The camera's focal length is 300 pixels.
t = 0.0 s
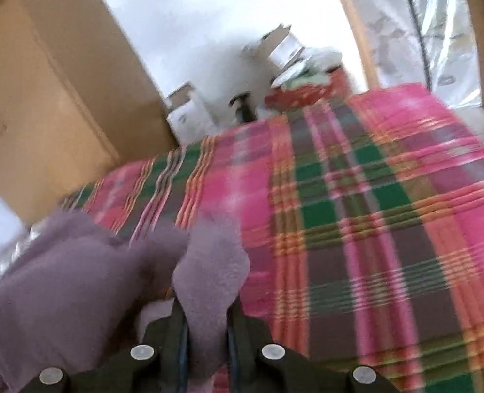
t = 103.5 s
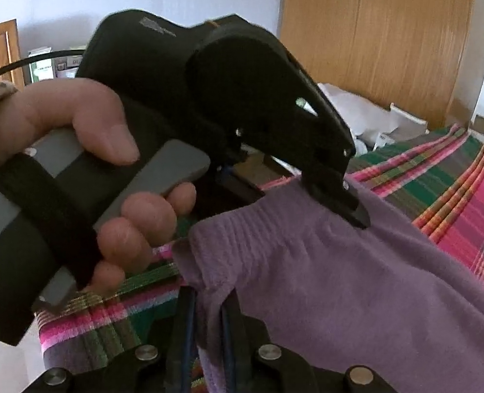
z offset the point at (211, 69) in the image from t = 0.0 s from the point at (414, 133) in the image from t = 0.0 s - 99.1cm
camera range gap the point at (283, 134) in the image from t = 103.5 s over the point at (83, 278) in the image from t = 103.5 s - 6.3cm
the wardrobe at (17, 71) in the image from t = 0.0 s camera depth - 75.9cm
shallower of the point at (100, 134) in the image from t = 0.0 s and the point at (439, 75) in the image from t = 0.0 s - the point at (100, 134) in the image from t = 0.0 s
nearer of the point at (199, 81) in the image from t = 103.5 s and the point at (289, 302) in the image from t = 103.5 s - the point at (199, 81) in the image from t = 103.5 s
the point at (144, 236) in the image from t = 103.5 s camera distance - 8.7cm
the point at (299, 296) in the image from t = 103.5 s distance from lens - 13.9cm
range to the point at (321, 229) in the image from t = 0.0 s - 26.9cm
